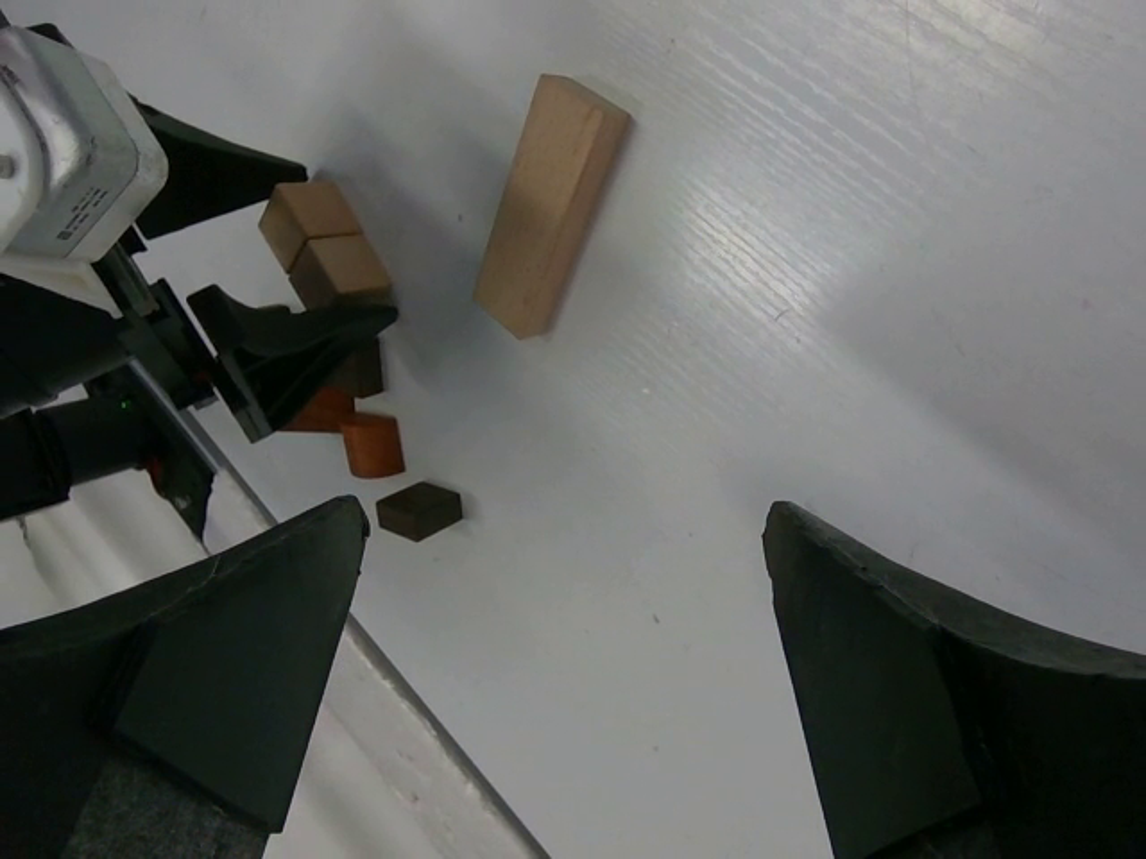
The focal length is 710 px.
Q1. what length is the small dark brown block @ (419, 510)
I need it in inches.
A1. 1.5

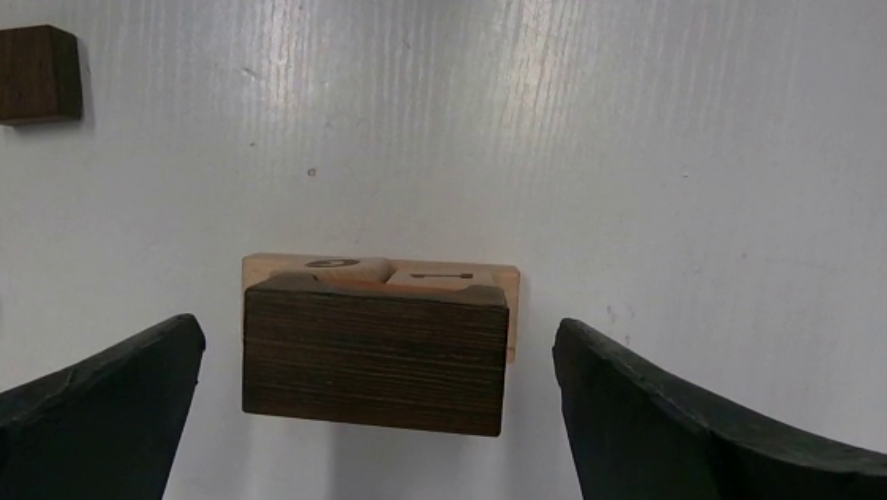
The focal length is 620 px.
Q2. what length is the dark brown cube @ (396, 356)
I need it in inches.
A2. 2.3

